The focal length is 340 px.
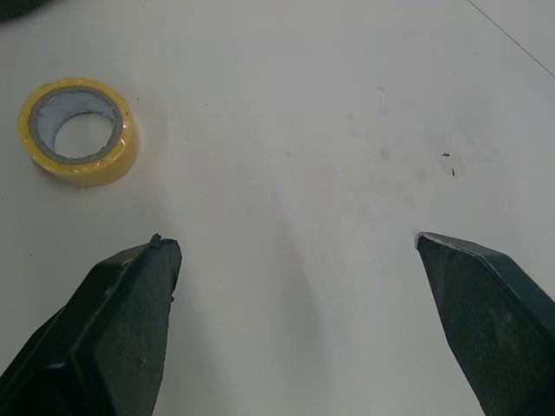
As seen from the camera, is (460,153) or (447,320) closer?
(447,320)

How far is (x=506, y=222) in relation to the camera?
0.19 m

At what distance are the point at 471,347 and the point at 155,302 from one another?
0.07 metres

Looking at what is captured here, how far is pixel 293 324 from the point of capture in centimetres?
15.2

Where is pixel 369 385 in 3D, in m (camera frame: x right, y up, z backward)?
(0.041, -0.077, -0.148)

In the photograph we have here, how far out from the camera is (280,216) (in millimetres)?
164

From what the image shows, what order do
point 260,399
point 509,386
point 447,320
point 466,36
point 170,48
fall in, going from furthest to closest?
1. point 466,36
2. point 170,48
3. point 260,399
4. point 447,320
5. point 509,386

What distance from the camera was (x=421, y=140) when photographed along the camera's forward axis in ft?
0.63

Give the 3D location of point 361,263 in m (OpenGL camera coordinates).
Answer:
(0.041, -0.027, -0.166)

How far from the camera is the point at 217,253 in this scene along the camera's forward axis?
15.3 centimetres

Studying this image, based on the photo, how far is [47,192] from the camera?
14.5cm

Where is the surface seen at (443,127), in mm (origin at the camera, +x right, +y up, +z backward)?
(97, 48, -197)

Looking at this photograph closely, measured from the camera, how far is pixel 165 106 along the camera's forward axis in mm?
164

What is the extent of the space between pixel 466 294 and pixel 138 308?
0.07 meters

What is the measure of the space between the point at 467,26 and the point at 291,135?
149 millimetres

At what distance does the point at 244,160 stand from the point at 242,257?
0.05 meters

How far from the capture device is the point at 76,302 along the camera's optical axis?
0.06m

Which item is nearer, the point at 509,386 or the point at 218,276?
the point at 509,386

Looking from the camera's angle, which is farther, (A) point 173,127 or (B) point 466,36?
(B) point 466,36

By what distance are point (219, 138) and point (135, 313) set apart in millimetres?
113

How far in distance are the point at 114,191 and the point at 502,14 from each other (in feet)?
0.89

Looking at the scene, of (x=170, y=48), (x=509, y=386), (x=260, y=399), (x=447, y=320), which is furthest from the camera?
(x=170, y=48)

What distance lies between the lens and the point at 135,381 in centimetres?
6.6
